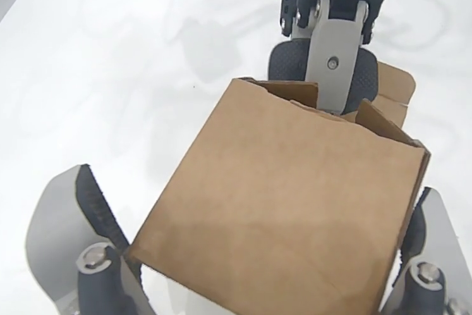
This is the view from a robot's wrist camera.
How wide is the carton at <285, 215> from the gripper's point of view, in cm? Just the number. 8.0
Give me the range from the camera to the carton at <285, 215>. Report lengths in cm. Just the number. 10.1
